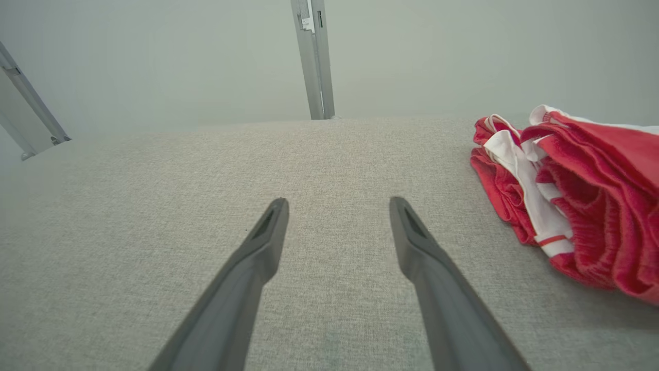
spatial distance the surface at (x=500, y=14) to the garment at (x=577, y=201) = 51.2 cm.
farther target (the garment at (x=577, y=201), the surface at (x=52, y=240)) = The surface at (x=52, y=240).
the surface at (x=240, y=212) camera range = 25.0 cm.
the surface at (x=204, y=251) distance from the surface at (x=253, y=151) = 15.6 cm.
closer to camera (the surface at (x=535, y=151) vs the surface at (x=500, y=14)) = The surface at (x=535, y=151).
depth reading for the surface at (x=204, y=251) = 22.1 cm.
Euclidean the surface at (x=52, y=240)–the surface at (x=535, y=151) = 45.4 cm.
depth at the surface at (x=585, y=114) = 56.8 cm.
